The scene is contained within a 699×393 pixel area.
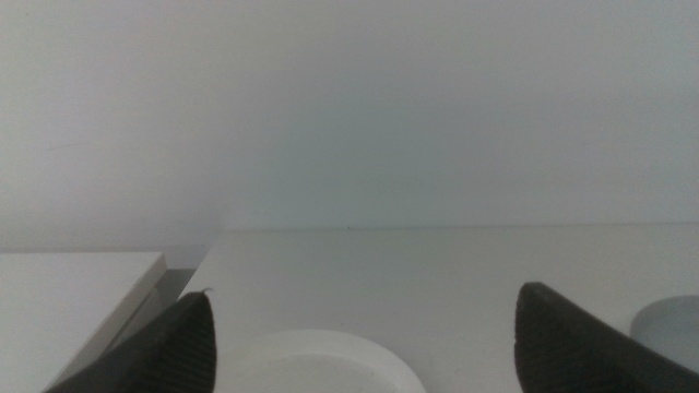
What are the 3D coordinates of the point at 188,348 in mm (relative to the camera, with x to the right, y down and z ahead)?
(-33, 31, 102)

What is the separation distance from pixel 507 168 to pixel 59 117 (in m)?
0.567

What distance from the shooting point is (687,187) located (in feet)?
2.074

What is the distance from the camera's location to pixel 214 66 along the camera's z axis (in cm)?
59.4

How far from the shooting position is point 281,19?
57.2cm

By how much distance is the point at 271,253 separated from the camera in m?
0.616

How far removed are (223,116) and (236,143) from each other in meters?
0.037

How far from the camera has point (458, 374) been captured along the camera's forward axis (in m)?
0.400

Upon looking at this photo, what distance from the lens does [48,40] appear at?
58.6 centimetres

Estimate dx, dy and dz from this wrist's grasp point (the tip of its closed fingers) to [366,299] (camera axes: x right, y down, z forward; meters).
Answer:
(0.014, 0.075, 0.388)

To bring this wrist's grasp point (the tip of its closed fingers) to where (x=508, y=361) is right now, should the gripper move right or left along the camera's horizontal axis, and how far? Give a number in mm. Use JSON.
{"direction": "right", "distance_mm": 128}

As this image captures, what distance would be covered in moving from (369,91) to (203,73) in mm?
201

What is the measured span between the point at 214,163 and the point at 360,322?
300 millimetres

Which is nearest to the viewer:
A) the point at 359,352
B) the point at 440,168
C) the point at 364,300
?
the point at 359,352

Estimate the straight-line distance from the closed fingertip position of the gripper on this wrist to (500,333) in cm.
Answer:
36.6

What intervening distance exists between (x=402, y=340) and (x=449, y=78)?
316 mm

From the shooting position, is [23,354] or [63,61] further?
[63,61]

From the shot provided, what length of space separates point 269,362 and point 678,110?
0.554 meters

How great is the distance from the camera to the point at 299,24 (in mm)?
573

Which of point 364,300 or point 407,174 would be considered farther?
point 407,174

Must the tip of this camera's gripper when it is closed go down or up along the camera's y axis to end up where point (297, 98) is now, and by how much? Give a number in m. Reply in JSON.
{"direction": "up", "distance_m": 0.151}

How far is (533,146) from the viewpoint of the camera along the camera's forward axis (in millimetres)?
619

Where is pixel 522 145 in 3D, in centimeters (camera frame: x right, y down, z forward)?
(21.6, -6.4, 61.9)

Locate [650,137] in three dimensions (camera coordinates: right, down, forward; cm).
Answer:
(36.9, -7.3, 61.0)

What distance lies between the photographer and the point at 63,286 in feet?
1.812

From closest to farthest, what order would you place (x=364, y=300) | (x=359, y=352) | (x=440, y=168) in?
(x=359, y=352) → (x=364, y=300) → (x=440, y=168)

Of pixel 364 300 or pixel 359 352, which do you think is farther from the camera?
pixel 364 300
